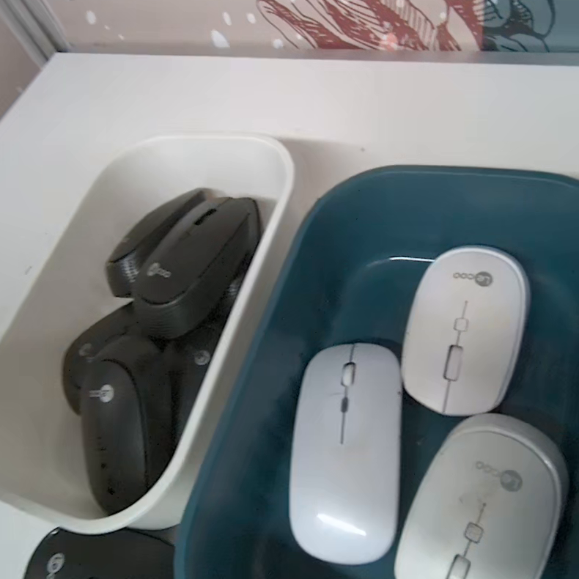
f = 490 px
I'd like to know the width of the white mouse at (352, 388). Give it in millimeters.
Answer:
55 millimetres
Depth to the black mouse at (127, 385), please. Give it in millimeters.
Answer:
271 millimetres
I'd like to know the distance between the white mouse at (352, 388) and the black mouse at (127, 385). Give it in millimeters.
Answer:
123 millimetres
